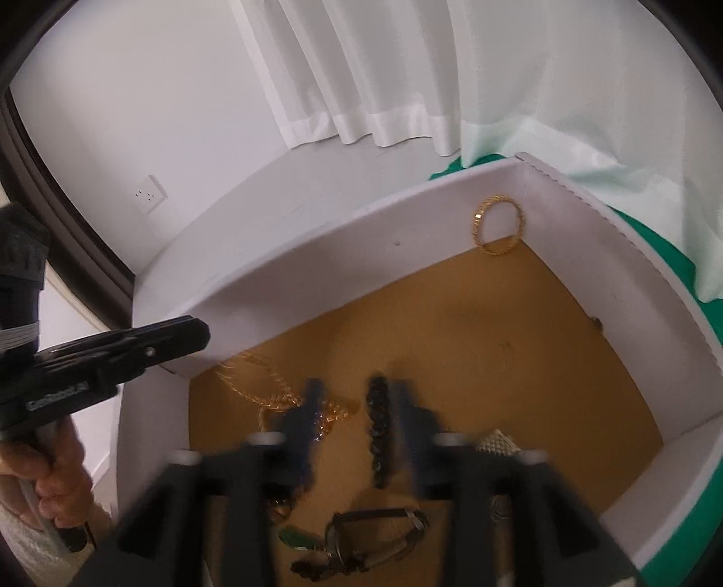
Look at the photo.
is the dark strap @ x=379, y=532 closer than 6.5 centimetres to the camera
no
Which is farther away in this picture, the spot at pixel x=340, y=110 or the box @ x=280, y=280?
spot at pixel x=340, y=110
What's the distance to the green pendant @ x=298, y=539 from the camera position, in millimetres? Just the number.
167
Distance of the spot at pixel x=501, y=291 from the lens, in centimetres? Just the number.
24.6
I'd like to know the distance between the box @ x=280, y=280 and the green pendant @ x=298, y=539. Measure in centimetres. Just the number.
22.9
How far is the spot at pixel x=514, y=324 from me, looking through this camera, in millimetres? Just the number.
224
